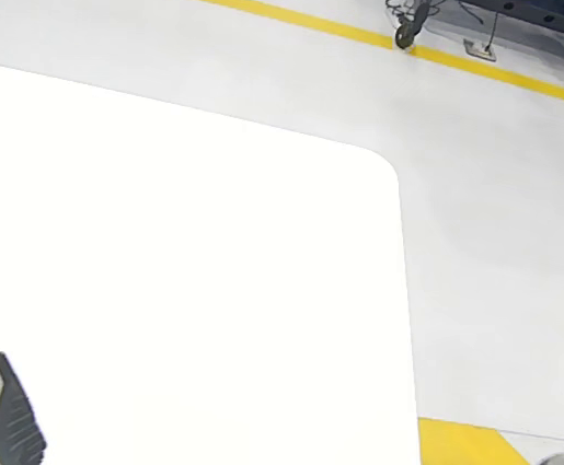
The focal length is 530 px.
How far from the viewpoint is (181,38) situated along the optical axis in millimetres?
1733

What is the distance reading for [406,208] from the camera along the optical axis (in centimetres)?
142.2

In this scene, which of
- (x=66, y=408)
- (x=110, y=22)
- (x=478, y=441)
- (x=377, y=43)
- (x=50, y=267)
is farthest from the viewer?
(x=377, y=43)

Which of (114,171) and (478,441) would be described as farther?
(478,441)

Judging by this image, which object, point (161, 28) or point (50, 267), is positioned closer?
point (50, 267)

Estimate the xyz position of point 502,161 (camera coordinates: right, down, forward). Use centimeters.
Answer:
(66.7, -21.4, 167.8)

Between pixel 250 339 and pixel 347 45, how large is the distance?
5.820 feet

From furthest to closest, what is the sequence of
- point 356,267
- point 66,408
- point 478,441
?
point 478,441, point 356,267, point 66,408

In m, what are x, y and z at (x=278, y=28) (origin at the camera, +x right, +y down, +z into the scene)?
(-0.032, -0.668, 1.904)

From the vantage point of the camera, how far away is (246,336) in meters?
0.322

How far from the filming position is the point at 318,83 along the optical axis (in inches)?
68.31

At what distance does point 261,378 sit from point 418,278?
101.2 cm

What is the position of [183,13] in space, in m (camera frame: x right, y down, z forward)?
(-0.338, -0.692, 1.844)

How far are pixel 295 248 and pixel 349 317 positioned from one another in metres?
0.065

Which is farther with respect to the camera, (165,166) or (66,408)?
(165,166)

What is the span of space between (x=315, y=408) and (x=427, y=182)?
1302mm

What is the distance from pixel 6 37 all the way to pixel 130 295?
1.522 m

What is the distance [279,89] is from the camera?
5.463ft

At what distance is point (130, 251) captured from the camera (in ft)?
1.138

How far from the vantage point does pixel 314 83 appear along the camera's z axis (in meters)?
1.730

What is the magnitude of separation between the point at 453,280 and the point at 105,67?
110.8cm

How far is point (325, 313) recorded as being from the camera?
0.346 m

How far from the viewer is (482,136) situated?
1.751 meters
